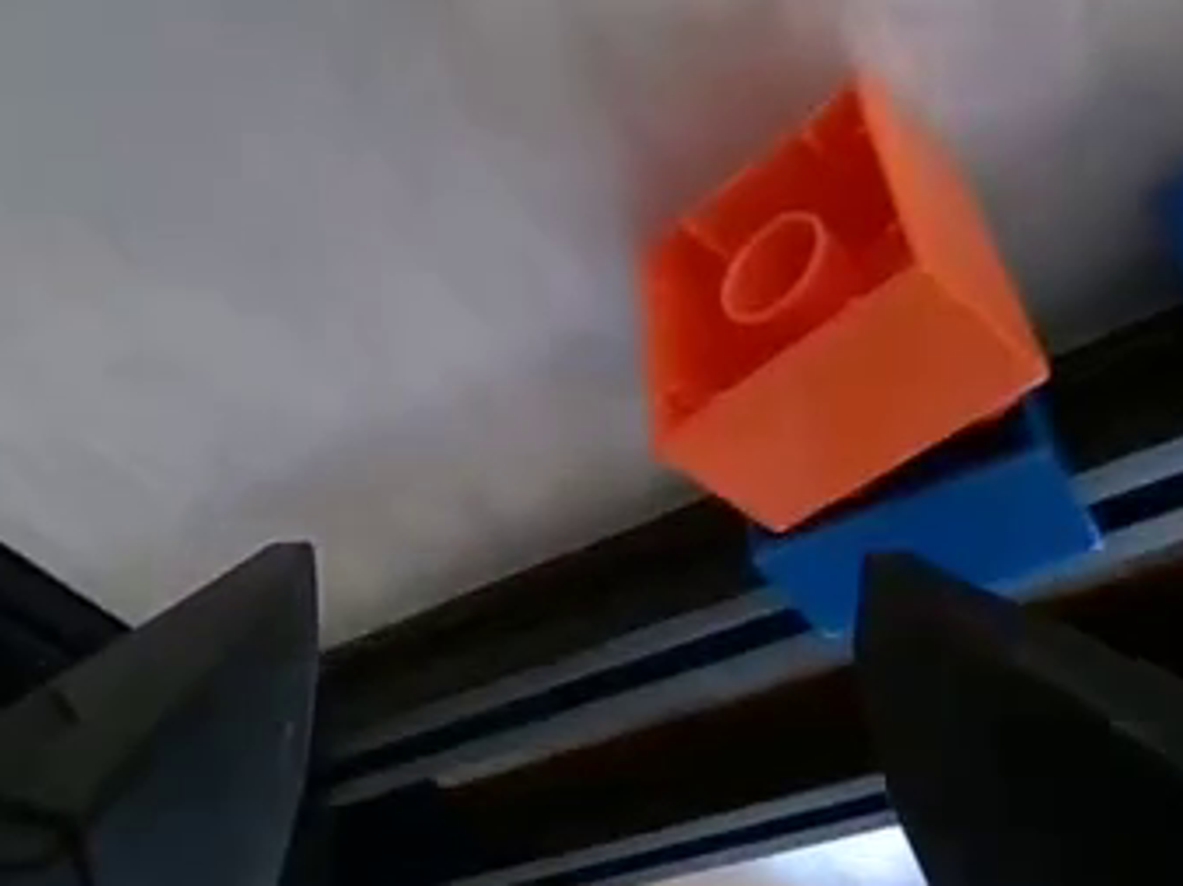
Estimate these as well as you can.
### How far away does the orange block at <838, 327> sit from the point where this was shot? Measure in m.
0.107 meters.

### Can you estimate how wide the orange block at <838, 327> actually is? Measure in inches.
The orange block at <838, 327>: about 1.6 inches.

